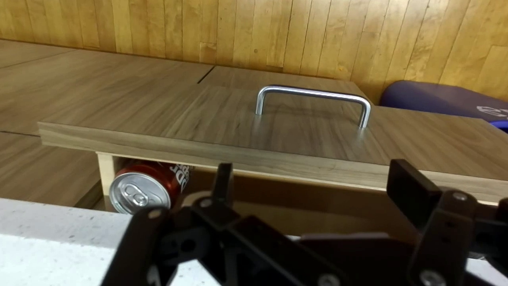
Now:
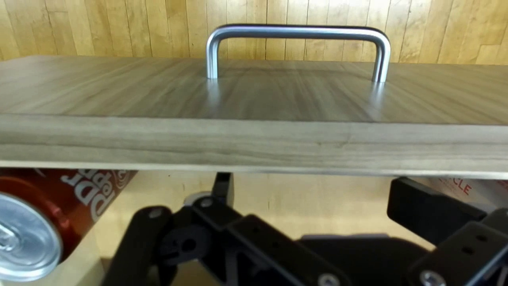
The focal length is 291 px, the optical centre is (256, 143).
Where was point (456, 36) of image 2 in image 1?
[469, 35]
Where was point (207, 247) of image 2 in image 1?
on the gripper
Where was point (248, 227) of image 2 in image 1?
on the gripper
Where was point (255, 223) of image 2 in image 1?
on the gripper
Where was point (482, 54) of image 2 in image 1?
[492, 54]
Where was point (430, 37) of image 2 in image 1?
[444, 33]
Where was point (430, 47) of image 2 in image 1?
[443, 43]
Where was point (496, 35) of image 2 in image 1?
[507, 37]
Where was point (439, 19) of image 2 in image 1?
[454, 17]
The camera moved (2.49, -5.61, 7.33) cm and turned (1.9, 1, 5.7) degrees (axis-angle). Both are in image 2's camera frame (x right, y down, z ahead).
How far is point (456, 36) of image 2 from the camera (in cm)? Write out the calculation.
Same point in image 1: (469, 35)
Lens distortion: small
With the camera's turn undone = (469, 35) rotated by (-1.9, -1, -5.7) degrees = (448, 27)
Disparity in y = 27 - 36 = -9 px, too small to triangulate
Estimated depth ≈ 84.5 cm
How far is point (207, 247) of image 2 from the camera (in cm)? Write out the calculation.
Same point in image 1: it moves with the camera, so can't triangulate
Estimated depth ≈ 11.6 cm
